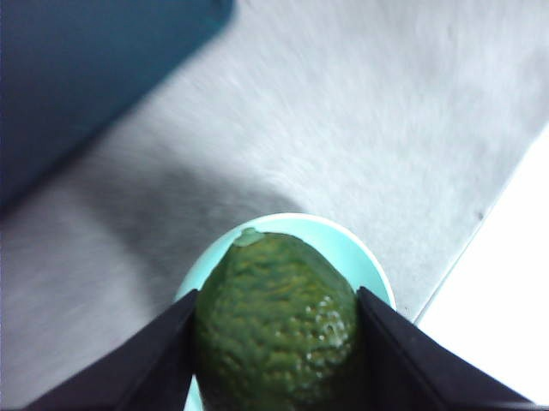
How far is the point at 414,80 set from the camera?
1.042 ft

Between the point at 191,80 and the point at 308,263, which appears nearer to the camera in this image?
the point at 308,263

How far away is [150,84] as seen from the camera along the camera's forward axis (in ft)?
0.806

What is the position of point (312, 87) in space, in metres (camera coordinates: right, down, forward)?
(0.023, -0.087, 0.286)

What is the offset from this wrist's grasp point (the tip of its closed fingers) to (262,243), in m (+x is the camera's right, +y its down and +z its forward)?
(-0.007, -0.018, -0.002)

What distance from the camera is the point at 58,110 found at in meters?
0.226

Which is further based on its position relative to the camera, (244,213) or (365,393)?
(244,213)

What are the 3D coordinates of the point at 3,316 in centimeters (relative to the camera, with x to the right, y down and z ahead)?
(-14.5, 5.8, 20.4)

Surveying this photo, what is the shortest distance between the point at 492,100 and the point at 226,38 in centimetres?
23.5

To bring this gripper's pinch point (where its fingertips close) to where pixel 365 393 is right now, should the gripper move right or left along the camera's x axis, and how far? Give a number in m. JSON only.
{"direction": "right", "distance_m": 0.022}

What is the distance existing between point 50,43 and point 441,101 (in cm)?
28.4

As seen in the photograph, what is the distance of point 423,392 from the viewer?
0.075 m

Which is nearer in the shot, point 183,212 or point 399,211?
point 183,212

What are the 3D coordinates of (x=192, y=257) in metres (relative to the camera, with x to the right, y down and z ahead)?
(-0.054, 0.032, 0.240)

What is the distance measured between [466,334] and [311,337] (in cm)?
24.5

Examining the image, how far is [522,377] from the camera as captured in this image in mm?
309

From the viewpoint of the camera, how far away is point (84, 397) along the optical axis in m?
0.070

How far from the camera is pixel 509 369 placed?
0.305 meters

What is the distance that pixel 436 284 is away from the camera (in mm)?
294

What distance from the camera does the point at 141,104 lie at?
0.244 m

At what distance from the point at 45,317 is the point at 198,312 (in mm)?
151

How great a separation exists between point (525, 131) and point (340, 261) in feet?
0.783

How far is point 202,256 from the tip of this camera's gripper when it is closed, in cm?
12.2

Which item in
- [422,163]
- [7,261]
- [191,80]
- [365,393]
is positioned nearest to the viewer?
[365,393]

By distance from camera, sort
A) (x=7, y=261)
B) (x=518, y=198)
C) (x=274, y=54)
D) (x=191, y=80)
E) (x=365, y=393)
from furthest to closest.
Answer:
(x=518, y=198) → (x=274, y=54) → (x=191, y=80) → (x=7, y=261) → (x=365, y=393)

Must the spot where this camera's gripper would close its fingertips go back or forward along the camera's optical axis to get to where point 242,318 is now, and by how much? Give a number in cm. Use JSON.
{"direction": "back", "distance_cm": 1.9}

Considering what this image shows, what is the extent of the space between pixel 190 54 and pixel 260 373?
0.221 metres
